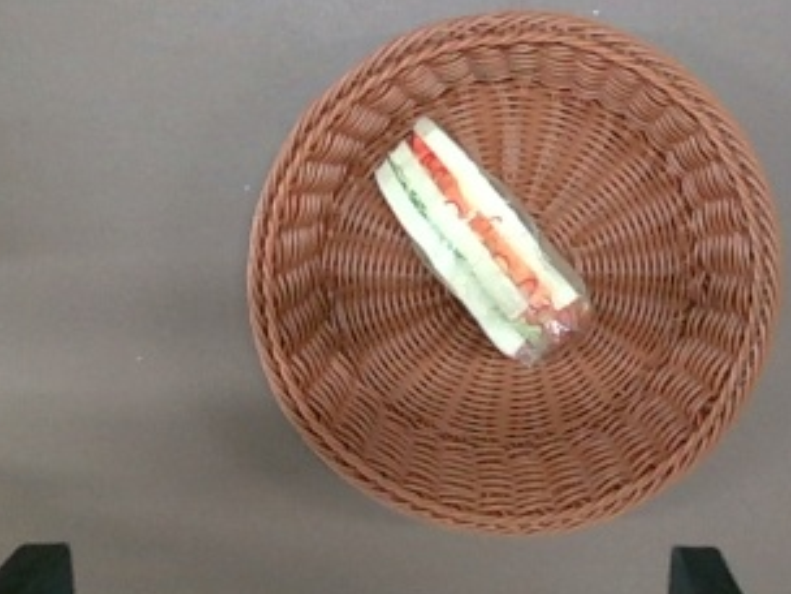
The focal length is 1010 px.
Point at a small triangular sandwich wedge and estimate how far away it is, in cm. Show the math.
Pixel: (480, 238)
Edges: (398, 146), (560, 340)
Size in pixels = √((560 - 398)² + (340 - 146)²) = 253 px
True size ≈ 14.1 cm
Distance from the camera = focal length · true size / size in pixels = 1010 · 14.1 / 253 = 56.3 cm
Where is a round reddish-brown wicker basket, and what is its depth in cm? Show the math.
Pixel: (321, 358)
Edges: (248, 273), (779, 273)
Size in pixels = 779 - 248 = 531 px
True size ≈ 29.1 cm
Distance from the camera = focal length · true size / size in pixels = 1010 · 29.1 / 531 = 55.4 cm
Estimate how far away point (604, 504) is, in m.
0.575
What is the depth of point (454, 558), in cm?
63.7
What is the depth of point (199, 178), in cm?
59.9
